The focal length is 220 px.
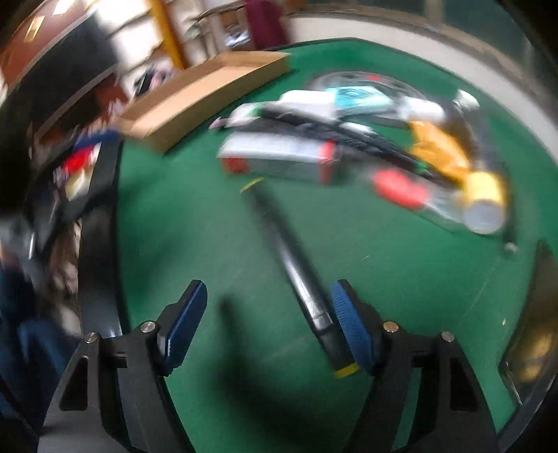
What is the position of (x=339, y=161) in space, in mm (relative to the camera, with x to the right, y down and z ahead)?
(59, -55, 167)

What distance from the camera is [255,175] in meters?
0.175

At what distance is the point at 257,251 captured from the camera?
0.138 meters

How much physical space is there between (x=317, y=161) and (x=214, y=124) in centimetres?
16.1

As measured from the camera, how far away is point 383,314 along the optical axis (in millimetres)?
101

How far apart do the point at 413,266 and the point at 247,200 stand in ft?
0.412

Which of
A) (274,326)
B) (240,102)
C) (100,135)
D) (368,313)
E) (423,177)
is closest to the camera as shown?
(368,313)

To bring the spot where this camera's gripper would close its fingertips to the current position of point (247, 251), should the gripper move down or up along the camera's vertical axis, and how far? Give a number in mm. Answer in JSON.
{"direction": "up", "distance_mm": 21}

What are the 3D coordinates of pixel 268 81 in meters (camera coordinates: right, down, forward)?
(0.001, -0.233, 0.285)

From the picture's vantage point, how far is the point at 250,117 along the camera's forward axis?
16.2cm

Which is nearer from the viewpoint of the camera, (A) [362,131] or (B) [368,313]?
(B) [368,313]

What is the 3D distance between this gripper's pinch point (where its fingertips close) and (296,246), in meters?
0.031

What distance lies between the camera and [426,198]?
127mm

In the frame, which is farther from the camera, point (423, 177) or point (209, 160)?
point (209, 160)

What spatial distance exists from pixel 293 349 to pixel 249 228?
8.4cm

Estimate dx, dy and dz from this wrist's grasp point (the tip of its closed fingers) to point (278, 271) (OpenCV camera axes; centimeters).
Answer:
(0.5, -1.0, -0.2)

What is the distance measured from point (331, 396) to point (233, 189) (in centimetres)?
16.0

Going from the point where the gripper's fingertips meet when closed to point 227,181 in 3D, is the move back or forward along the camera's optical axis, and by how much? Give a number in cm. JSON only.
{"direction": "forward", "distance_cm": 4.9}

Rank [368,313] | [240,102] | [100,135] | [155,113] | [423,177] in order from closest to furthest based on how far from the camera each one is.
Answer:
[368,313] < [423,177] < [100,135] < [240,102] < [155,113]

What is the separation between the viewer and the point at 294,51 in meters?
0.418

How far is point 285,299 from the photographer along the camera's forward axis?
0.386ft

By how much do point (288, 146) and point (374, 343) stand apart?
0.139 meters

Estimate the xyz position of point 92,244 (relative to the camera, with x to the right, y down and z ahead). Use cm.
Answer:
(-18.8, 1.8, 17.5)

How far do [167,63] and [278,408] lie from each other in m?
2.212

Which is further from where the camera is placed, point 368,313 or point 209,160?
point 209,160

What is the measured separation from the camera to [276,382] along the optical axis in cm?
9.4

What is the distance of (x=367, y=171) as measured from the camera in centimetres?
15.5
